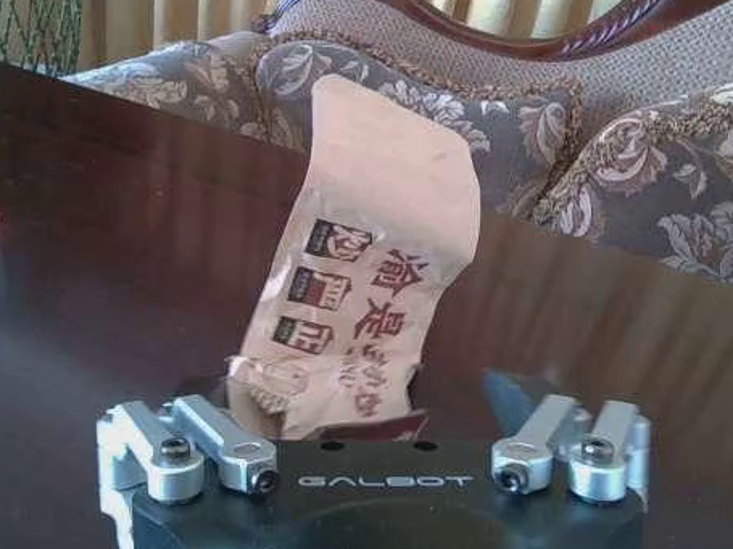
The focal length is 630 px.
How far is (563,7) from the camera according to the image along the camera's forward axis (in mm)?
1845

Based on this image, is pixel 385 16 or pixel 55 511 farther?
pixel 385 16

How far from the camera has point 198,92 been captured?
4.088ft

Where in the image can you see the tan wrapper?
(364,290)

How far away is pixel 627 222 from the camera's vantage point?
1.172 metres

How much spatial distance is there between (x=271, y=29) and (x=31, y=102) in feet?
4.102

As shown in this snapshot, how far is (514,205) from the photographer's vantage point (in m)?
1.281

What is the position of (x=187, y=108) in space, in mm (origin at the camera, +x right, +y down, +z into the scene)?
(-349, -324, 1195)

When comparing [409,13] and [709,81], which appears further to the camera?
[409,13]

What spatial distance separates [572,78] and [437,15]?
377 millimetres

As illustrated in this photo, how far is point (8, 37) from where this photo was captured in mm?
1730

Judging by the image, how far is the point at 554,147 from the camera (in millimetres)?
1272

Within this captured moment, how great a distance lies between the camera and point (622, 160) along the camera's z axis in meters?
1.168

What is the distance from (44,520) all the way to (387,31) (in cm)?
141.4

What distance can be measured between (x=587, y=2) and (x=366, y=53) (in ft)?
2.862

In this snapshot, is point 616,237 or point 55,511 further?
point 616,237

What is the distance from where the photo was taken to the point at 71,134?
15.33 inches

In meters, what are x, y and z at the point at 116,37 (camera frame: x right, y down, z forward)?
(-0.996, -0.945, 2.407)
